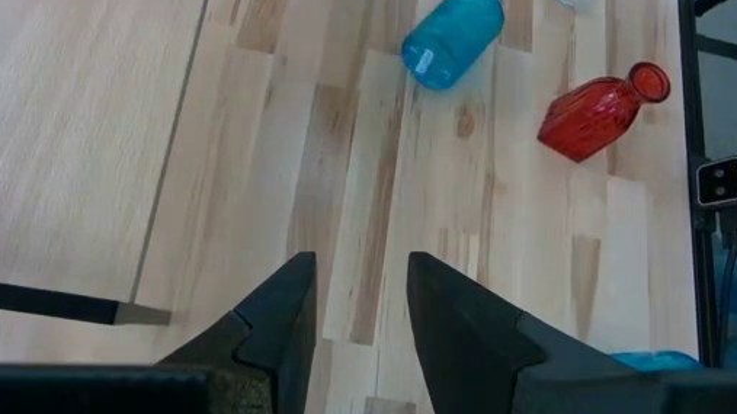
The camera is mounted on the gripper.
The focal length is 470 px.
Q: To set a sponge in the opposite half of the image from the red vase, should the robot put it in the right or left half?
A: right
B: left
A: B
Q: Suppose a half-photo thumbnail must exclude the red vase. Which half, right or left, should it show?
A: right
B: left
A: B
